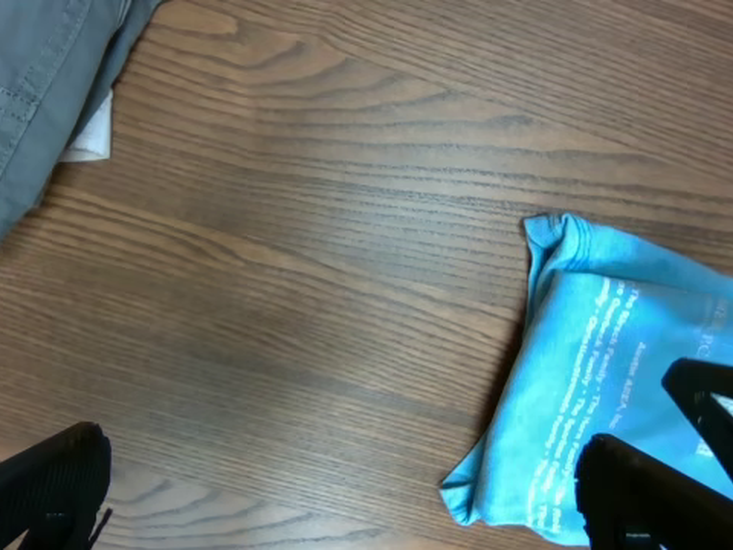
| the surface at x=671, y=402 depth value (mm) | 310 |
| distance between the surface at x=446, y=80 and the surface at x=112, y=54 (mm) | 191 |
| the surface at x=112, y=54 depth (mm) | 261 |
